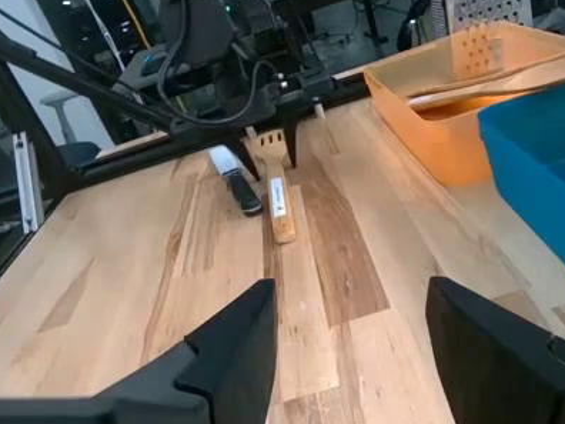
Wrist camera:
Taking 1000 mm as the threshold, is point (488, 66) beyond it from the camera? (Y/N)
N
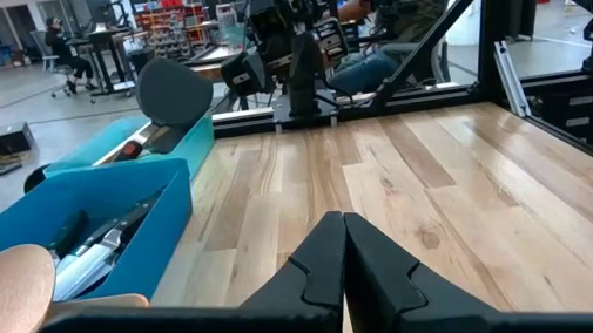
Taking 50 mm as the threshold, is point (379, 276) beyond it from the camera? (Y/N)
Y
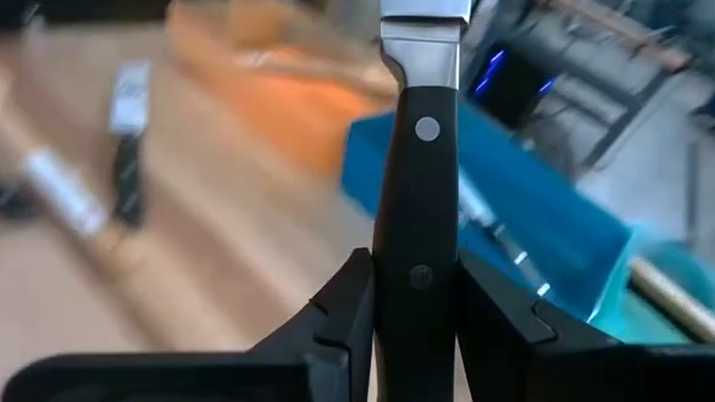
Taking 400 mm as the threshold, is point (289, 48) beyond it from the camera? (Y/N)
Y
